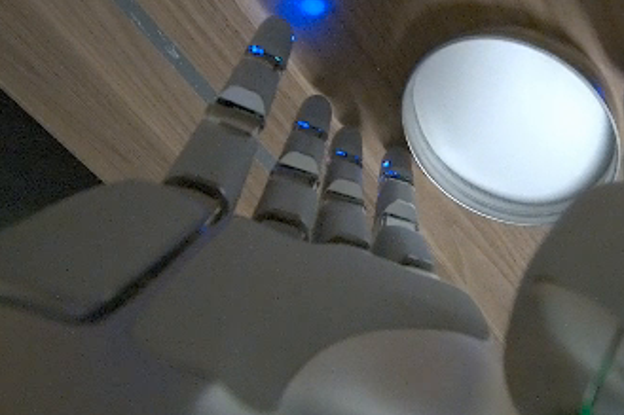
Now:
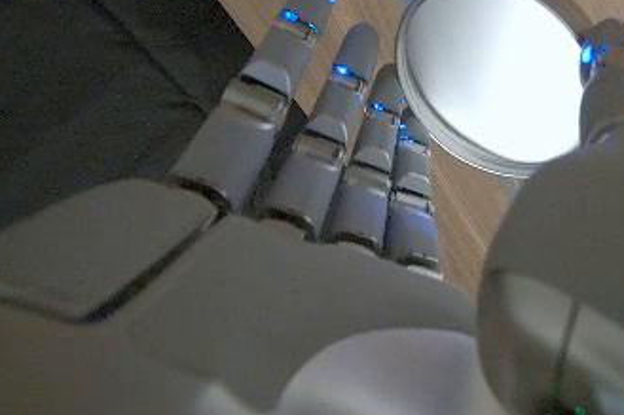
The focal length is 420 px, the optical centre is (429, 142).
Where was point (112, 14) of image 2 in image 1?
out of view
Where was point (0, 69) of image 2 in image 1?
out of view
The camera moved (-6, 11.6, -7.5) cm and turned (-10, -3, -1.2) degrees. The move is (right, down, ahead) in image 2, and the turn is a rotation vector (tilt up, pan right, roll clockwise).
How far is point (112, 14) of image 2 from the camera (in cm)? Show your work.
In image 1: out of view, so can't triangulate
Estimated depth ≈ 49.6 cm
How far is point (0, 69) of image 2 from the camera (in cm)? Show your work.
In image 1: out of view, so can't triangulate
Estimated depth ≈ 43.7 cm
